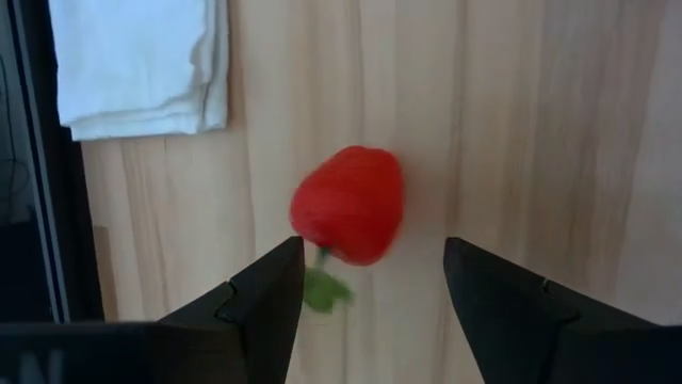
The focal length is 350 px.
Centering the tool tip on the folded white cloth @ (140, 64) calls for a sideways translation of 0.11 meters to the left.
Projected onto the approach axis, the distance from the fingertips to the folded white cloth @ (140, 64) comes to 0.09 meters.
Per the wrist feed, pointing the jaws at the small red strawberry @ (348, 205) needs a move up.
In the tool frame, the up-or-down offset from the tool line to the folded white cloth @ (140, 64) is 0.06 meters up.
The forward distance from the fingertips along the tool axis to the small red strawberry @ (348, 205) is 0.01 meters.
